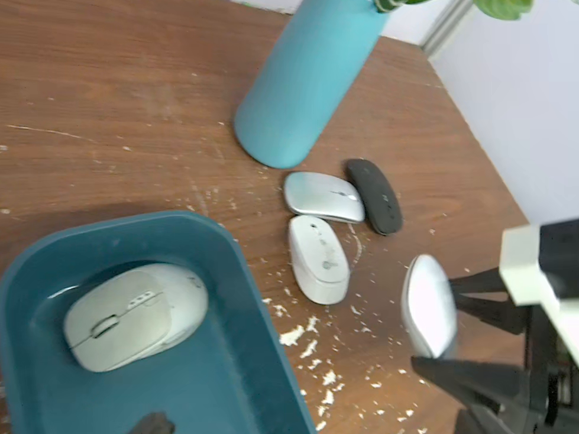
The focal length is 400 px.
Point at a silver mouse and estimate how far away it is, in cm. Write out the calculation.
Pixel: (324, 198)
Edges: (322, 217), (328, 174)
Size in pixels = √((328 − 322)² + (217 − 174)²) = 43 px
Real size ≈ 5.3 cm
Depth = focal length × real size / size in pixels = 400 × 5.3 / 43 = 49.3 cm
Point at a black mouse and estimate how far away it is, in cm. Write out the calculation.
Pixel: (374, 196)
Edges: (358, 158), (393, 233)
Size in pixels = √((393 − 358)² + (233 − 158)²) = 83 px
Real size ≈ 10.6 cm
Depth = focal length × real size / size in pixels = 400 × 10.6 / 83 = 51.1 cm
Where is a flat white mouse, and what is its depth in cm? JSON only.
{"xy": [318, 260], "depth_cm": 40.9}
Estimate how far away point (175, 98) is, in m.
0.459
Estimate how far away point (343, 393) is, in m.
0.380
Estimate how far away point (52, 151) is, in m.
0.357
